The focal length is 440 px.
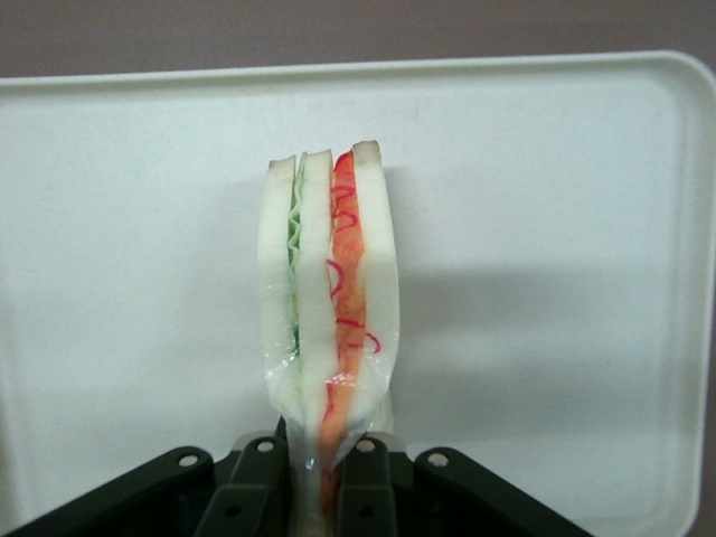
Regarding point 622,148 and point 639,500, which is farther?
point 639,500

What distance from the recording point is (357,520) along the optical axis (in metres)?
0.084

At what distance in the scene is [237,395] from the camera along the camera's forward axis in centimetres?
22.9

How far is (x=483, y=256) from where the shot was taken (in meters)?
0.220

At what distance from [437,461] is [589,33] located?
21.1cm

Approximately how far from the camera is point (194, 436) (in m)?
0.231

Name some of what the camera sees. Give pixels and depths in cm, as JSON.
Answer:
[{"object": "tray", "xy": [537, 224], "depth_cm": 21.8}, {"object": "sandwich", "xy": [329, 302], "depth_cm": 12.3}]

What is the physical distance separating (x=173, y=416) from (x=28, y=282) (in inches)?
3.94

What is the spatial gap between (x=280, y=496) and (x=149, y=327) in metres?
0.152

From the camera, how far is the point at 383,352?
0.406ft

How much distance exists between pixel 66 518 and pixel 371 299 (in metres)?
0.085

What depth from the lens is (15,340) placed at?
0.731 ft

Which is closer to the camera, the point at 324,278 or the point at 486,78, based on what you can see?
the point at 324,278

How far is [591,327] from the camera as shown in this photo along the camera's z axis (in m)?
0.226

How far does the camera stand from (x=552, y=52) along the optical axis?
20.8cm

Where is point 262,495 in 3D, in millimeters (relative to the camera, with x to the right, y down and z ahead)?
(-21, 47, 91)

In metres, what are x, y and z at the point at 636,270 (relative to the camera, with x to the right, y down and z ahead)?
(0.141, -0.002, 0.222)
